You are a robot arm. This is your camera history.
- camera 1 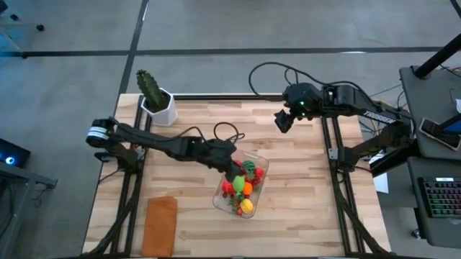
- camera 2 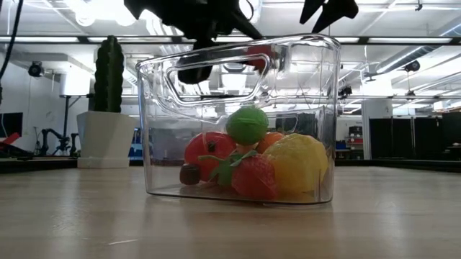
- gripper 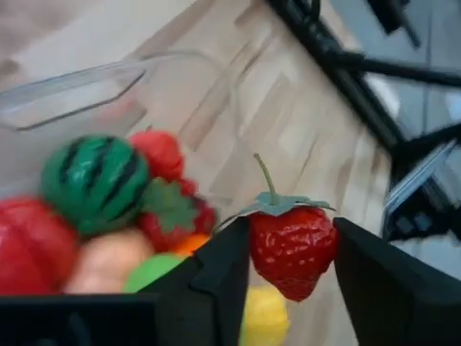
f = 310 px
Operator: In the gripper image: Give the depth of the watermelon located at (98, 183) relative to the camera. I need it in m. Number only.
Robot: 0.183
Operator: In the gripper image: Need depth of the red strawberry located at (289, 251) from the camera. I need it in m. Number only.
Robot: 0.091
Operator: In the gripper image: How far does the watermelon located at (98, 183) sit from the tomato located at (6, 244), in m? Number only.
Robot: 0.050
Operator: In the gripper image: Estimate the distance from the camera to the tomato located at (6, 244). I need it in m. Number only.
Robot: 0.161
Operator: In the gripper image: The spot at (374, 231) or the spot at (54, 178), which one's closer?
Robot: spot at (54, 178)
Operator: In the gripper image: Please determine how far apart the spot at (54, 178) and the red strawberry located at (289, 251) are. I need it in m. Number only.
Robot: 0.146
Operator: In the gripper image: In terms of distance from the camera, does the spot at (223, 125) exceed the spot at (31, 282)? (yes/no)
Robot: yes
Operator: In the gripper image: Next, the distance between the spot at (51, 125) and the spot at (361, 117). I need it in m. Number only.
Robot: 0.461
